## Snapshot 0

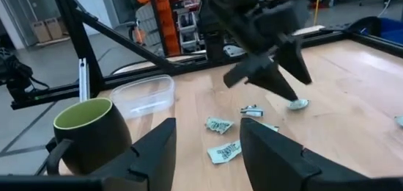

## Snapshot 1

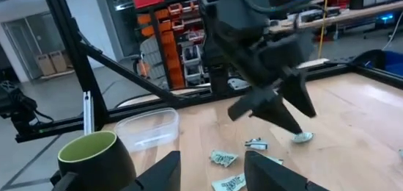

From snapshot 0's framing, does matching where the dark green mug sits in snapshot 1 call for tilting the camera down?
No.
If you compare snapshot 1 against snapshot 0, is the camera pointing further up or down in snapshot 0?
Down.
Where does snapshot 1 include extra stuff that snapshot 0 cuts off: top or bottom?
Top.
